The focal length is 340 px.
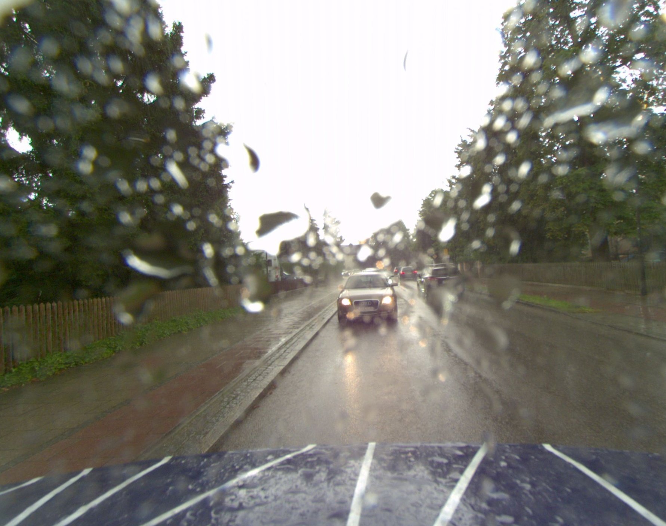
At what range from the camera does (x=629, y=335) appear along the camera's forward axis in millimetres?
6245

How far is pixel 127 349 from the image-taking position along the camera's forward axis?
721cm

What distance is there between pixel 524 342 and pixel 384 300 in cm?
376

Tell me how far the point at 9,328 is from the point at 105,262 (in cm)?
414

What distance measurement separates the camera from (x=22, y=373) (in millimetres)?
5392

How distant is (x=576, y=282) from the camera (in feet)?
43.5

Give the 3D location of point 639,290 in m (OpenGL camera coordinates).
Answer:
(10.04, -0.90, -9.97)

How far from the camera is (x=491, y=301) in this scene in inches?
514

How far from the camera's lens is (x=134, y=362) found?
715 centimetres

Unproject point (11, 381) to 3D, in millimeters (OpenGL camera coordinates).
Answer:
(-4356, -1636, -5212)

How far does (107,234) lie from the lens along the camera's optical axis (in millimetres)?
7781

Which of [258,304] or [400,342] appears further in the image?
[258,304]

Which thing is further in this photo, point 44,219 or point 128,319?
point 128,319

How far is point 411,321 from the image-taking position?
981cm

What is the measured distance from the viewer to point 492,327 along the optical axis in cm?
821

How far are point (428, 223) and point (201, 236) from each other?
37152 millimetres

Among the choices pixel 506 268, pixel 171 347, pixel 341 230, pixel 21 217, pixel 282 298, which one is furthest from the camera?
pixel 341 230

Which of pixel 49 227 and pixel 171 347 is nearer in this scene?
pixel 49 227

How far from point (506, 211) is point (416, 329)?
14268 mm

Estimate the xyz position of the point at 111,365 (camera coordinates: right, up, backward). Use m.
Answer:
(-3.97, -1.88, -6.69)

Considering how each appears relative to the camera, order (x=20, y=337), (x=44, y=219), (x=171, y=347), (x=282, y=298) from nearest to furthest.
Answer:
1. (x=20, y=337)
2. (x=44, y=219)
3. (x=171, y=347)
4. (x=282, y=298)

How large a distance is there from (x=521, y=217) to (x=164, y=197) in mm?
17179

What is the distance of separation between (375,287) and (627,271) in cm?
862
